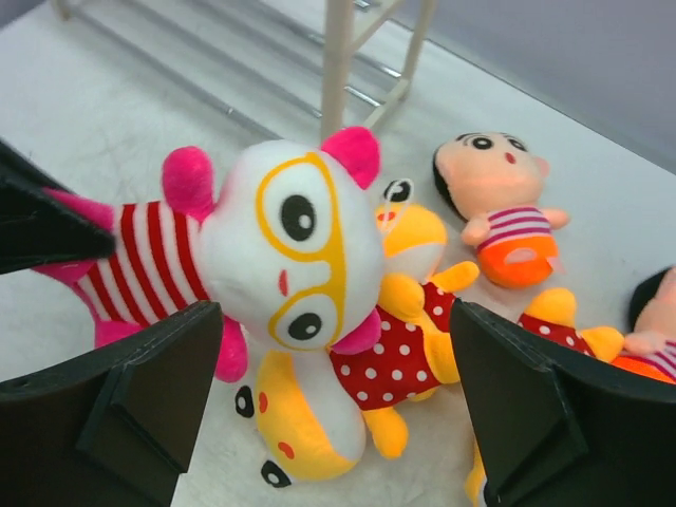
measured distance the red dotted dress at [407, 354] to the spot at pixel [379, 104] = 13 inches
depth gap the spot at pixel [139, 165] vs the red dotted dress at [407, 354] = 6 inches
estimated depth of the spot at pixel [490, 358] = 4 inches
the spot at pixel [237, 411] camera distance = 15 inches
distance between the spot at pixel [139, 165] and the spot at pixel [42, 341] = 8 inches
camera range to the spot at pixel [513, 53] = 23 inches
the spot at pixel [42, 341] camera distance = 16 inches
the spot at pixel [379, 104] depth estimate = 21 inches
